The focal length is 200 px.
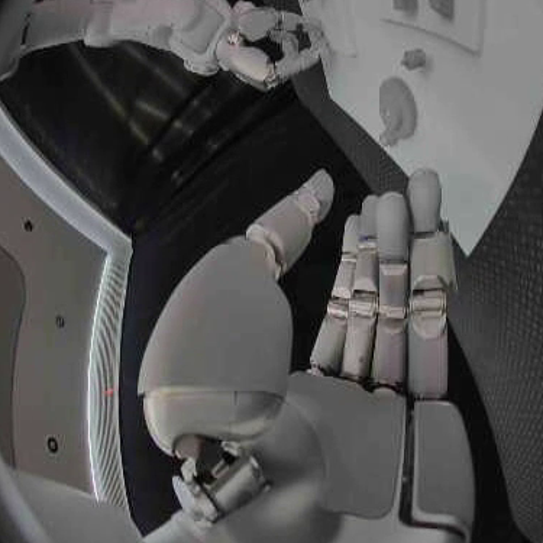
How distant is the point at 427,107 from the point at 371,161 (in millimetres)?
190

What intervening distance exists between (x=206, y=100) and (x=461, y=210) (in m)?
1.452

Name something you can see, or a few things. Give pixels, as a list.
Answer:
- board [530, 103]

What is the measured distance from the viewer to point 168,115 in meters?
1.098

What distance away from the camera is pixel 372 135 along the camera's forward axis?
252 millimetres

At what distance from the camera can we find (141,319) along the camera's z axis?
4.023 feet

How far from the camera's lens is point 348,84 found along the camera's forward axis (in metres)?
0.246

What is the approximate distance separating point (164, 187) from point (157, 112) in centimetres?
55.4

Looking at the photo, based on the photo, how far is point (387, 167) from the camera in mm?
257

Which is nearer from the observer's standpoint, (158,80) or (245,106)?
(158,80)

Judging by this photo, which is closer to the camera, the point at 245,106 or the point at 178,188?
the point at 245,106

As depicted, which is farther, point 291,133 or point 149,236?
point 149,236

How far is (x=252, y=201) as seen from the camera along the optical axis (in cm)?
103.2

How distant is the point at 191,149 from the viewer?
1350mm

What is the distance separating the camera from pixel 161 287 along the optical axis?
1202 mm

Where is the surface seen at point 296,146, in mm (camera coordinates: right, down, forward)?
(130, -580, 1038)

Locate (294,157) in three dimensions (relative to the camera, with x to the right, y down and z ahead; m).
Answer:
(0.119, -0.513, 1.013)

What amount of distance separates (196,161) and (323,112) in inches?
51.09
